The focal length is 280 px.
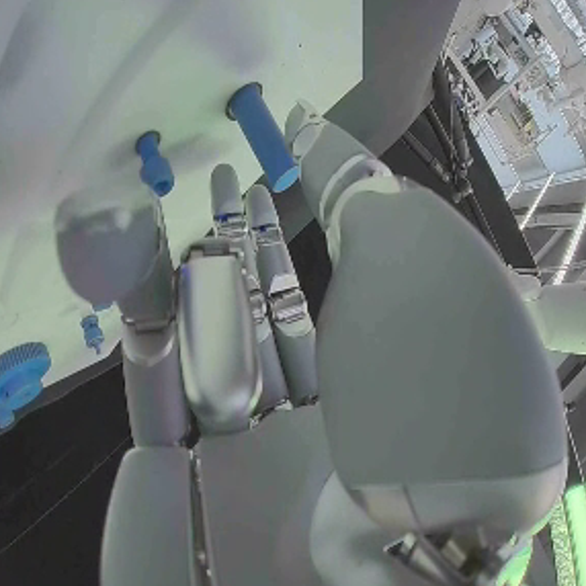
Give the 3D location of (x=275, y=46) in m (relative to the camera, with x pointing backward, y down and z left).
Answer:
(-0.112, -0.094, 0.012)

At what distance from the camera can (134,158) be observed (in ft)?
0.363

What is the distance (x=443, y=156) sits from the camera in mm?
594

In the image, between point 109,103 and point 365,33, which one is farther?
point 365,33

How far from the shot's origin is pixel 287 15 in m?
0.099

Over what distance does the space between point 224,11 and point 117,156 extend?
0.215 feet

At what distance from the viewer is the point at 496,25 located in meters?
1.982

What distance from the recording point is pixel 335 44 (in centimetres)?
14.0

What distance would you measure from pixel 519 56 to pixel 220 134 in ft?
12.407

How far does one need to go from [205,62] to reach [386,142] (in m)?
0.517

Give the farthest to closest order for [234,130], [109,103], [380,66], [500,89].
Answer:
[500,89] → [380,66] → [234,130] → [109,103]

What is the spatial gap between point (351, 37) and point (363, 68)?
0.055 meters

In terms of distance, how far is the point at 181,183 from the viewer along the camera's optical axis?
0.507ft

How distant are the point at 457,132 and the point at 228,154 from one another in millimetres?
588

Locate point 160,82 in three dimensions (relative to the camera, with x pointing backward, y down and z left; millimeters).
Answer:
(-87, -61, 53)

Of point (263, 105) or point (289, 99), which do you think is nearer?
point (263, 105)

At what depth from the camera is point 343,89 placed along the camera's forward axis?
0.201 metres

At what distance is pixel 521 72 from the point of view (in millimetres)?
1960

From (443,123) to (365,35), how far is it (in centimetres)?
55.3

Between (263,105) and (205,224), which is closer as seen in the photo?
(263,105)

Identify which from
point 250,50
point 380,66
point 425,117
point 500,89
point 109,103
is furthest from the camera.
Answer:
point 500,89

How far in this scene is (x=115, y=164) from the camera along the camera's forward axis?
4.14 inches

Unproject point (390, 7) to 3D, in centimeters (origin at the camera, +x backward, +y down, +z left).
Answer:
(-13.8, -15.5, -6.2)
